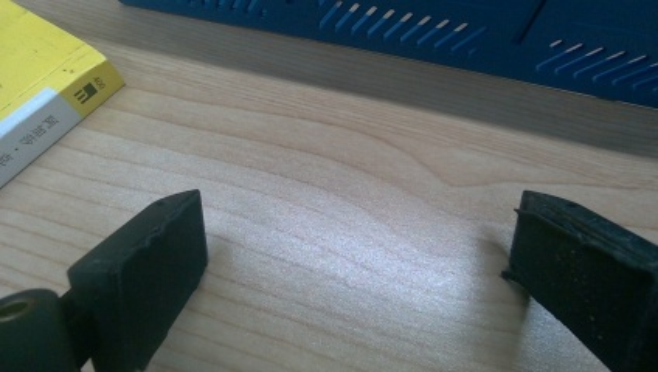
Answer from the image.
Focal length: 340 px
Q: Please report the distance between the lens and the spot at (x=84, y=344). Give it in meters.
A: 0.055 meters
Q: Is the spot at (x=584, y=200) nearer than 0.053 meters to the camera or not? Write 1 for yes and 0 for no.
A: 0
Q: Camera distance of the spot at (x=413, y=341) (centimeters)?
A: 8.6 centimeters
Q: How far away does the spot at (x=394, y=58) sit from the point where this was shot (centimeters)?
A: 13.3 centimeters
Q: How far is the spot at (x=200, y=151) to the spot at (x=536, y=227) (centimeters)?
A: 9.9 centimeters
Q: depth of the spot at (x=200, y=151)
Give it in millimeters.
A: 114 millimeters
